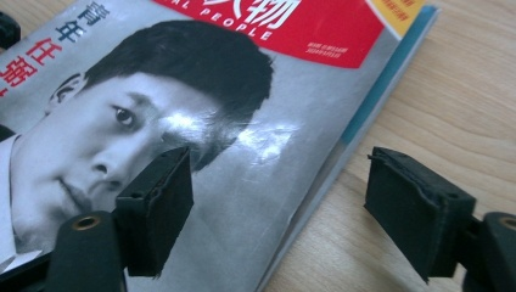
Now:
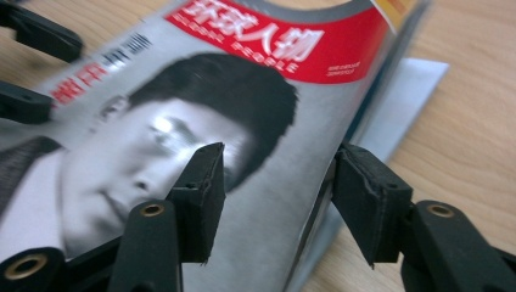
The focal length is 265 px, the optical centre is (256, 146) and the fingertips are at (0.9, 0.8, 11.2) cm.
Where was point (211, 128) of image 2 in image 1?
[177, 101]
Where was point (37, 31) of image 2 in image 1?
out of view
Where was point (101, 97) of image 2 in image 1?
[55, 76]
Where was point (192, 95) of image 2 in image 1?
[157, 67]
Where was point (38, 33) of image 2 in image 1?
out of view
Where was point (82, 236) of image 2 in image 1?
[34, 227]
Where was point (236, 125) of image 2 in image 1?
[206, 97]
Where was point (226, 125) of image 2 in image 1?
[195, 98]
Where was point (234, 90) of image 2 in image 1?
[202, 60]
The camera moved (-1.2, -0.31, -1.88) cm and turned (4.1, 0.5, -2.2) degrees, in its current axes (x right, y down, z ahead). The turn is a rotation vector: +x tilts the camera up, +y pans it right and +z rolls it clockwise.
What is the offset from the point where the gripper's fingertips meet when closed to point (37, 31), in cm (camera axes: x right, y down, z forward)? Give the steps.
In image 1: out of view, so can't triangulate
Depth ≈ 17.3 cm
Right of the camera ≈ -14.5 cm
Down from the camera ≈ -7.6 cm
From the fingertips = (right, down, depth) - fingertips = (-14.5, -7.6, 17.3) - (0.9, 0.8, 11.2) = (-15.4, -8.4, 6.1) cm
If I closed now, would that point be between the fingertips? no
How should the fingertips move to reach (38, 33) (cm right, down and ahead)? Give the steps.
In image 1: out of view, so can't triangulate
Depth ≈ 17.5 cm
Right of the camera ≈ -14.6 cm
Down from the camera ≈ -7.6 cm
From the fingertips = (right, down, depth) - fingertips = (-14.6, -7.6, 17.5) - (0.9, 0.8, 11.2) = (-15.5, -8.4, 6.3) cm
If I closed now, would that point be between the fingertips? no
